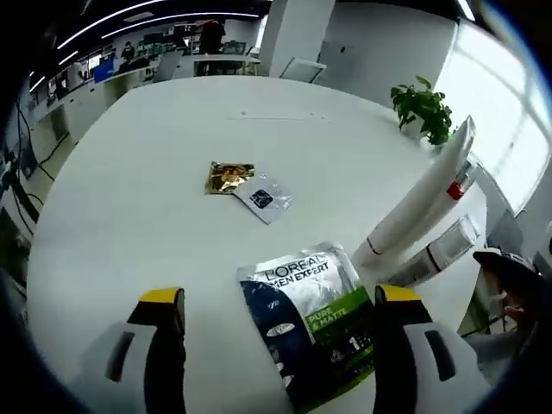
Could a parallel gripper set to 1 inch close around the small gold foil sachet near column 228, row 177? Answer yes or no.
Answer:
No
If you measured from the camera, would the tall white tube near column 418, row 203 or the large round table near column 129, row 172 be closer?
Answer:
tall white tube
